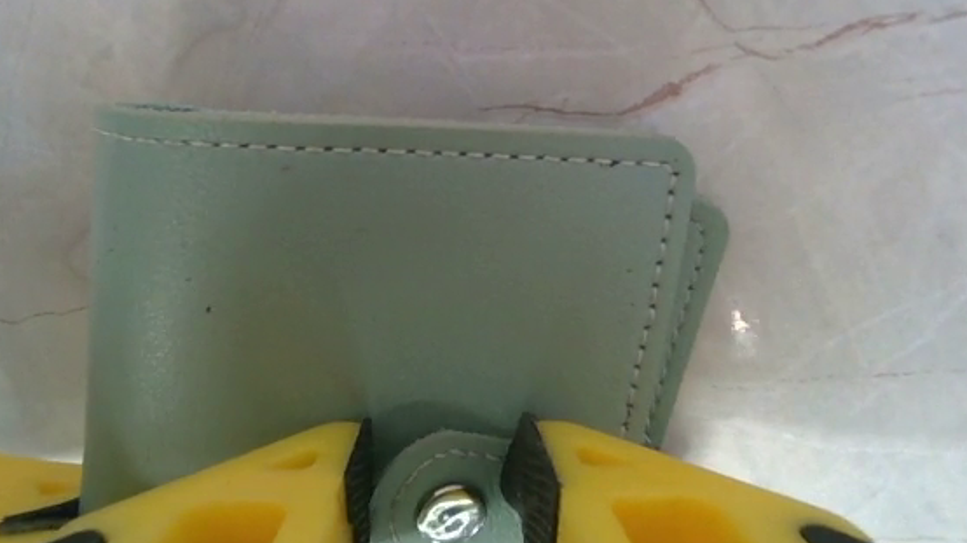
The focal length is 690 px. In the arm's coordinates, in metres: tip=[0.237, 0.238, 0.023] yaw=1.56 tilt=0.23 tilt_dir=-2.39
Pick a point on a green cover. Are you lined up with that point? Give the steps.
Green cover: at (395, 283)
Where the gripper would land: (449, 450)
Offset right in the picture ≈ -0.006 m
Offset up in the picture ≈ 0.025 m
Picture right, in the arm's axes = (cos(yaw), sin(yaw)) = (cos(1.56), sin(1.56)) = (0.011, 1.000)
Picture up, in the arm's axes = (-sin(yaw), cos(yaw)) = (-1.000, 0.011)
Move = offset right × picture right + offset up × picture up = -0.006 × (0.011, 1.000) + 0.025 × (-1.000, 0.011) = (-0.025, -0.006) m
Target = tip + move = (0.237, 0.238) + (-0.025, -0.006) = (0.212, 0.232) m
Distance to move = √((-0.025)² + (-0.006)²) = 0.026 m
Lined up (within 0.02 m)? 0.026 ≥ 0.02, so no
